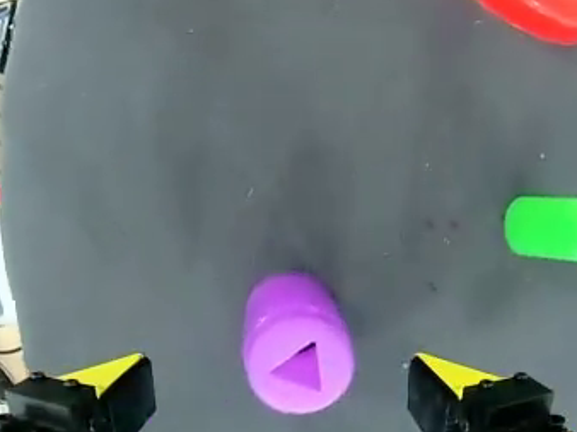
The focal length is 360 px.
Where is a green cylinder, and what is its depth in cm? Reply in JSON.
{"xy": [576, 229], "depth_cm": 10.5}
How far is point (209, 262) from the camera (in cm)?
14.5
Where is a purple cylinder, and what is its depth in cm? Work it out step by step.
Location: (299, 349)
Opposite edges: (243, 343), (350, 343)
Apparent size = 350 − 243 = 107 px
Real size ≈ 2.9 cm
Depth = focal length × real size / apparent size = 360 × 2.9 / 107 = 9.8 cm
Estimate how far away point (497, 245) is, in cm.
15.3
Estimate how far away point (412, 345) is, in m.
0.15
